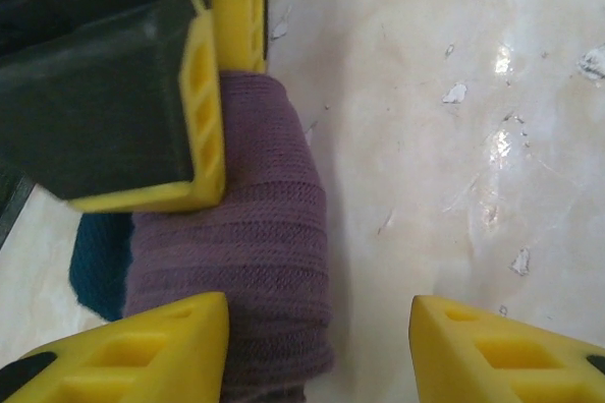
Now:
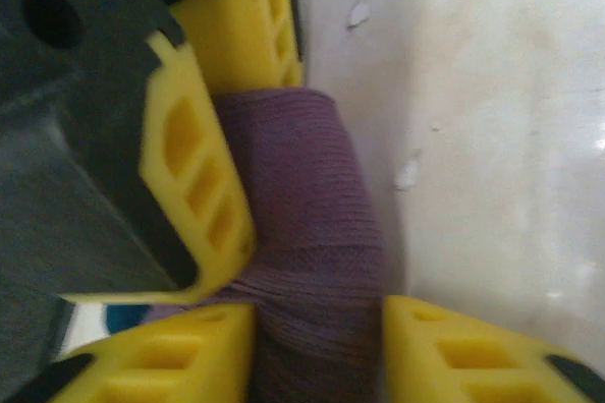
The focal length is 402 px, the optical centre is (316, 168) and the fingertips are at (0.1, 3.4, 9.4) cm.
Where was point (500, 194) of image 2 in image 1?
[366, 147]
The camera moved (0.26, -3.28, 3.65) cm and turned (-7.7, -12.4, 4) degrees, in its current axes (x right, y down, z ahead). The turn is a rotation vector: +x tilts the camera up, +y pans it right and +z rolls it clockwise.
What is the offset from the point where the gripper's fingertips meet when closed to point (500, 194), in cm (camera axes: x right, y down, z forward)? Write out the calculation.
Match in image 1: (366, 147)
Lens distortion: small
Without the rotation = (366, 147) rotated by (7.7, 12.4, -4) degrees = (456, 82)
Disparity in y = 82 - 194 = -112 px
Pixels from centre = 82 - 168 = -86 px
Depth = (focal length * move down - pixels from centre * move ahead) / disparity = (402 * (-3.28) - (-86) * 3.65) / (-112) = (-1318.56 - (-313.9)) / (-112) = -1004.66 / (-112) = 9.0 cm
Right of the camera = (x - centre x) * depth / focal length = (500 - 316) * 9.0 / 402 = 4.1 cm
Down from the camera = (y - centre y) * depth / focal length = (194 - 168) * 9.0 / 402 = 0.6 cm
Offset = (right, down, depth) - fingertips = (4.1, 0.6, 9.0) - (0.1, 3.4, 9.4) = (4.0, -2.8, -0.4) cm
Between the fingers? no
